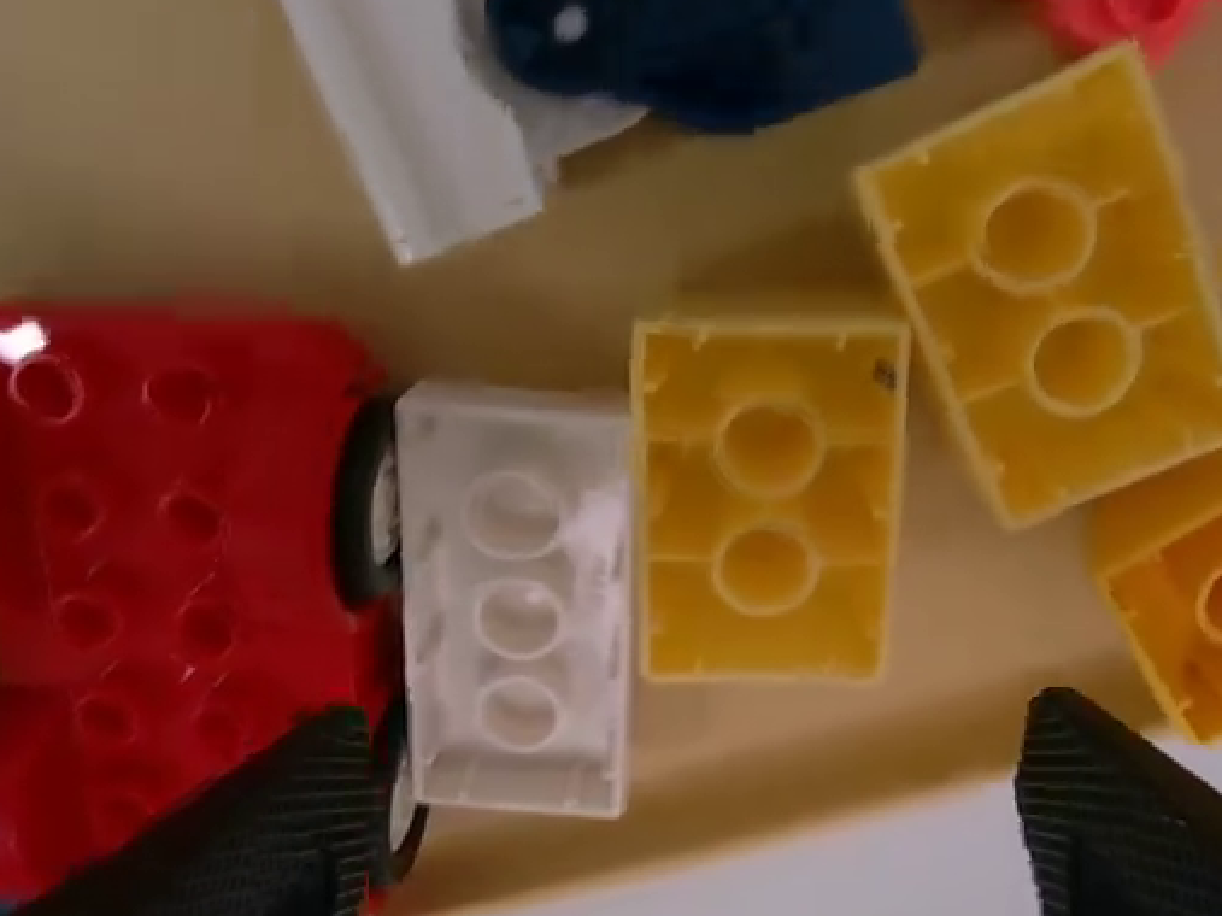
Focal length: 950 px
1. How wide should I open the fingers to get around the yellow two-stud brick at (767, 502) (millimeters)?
About 32 millimeters
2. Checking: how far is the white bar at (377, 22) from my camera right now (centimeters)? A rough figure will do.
About 8 centimeters
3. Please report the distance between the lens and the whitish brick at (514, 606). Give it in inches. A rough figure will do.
About 5 inches
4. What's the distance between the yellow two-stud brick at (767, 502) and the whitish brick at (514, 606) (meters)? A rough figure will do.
About 0.04 meters
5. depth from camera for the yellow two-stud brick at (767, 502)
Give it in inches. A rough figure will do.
About 5 inches
